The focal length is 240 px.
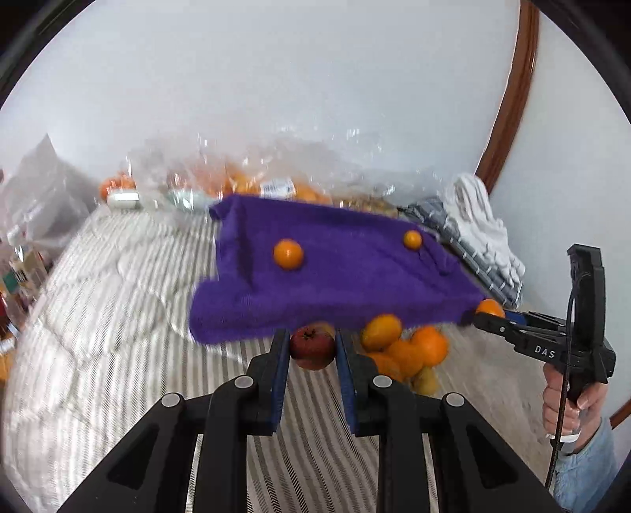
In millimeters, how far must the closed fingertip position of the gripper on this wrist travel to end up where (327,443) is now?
83

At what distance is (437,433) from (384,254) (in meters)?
0.316

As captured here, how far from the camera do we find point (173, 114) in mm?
319

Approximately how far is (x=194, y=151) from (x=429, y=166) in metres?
0.552

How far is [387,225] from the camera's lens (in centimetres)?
40.2

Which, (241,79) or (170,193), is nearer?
(170,193)

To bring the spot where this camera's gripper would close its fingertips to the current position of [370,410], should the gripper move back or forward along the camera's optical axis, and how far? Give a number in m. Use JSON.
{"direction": "back", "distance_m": 0.065}

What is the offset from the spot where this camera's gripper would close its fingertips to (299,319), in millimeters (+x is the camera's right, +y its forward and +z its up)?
(-10, 63, -3)

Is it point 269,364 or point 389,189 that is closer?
point 269,364

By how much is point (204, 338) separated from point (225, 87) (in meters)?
0.417

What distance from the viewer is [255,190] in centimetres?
37.6

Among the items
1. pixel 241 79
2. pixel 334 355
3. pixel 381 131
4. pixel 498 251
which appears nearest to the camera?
pixel 334 355

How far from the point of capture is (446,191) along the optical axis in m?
0.524

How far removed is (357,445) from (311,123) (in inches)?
19.22

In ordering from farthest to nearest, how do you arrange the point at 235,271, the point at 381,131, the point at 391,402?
1. the point at 381,131
2. the point at 235,271
3. the point at 391,402

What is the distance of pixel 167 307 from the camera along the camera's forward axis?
0.618 feet

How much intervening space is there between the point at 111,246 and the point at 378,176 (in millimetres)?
458

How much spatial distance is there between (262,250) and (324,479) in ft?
0.786

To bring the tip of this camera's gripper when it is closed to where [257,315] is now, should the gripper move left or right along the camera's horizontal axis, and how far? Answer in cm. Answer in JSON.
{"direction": "left", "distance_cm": 4.0}

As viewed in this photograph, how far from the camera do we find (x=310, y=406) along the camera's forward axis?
0.519ft

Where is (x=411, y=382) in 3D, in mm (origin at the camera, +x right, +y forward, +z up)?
(84, 179, -93)

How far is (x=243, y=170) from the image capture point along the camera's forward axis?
365 mm

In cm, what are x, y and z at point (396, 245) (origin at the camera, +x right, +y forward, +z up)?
(14.1, 39.0, 4.6)

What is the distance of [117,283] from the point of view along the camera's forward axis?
7.33 inches

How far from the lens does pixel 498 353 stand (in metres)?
0.248

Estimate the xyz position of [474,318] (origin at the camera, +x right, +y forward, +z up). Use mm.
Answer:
(175, 216, -49)

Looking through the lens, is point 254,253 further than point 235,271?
Yes
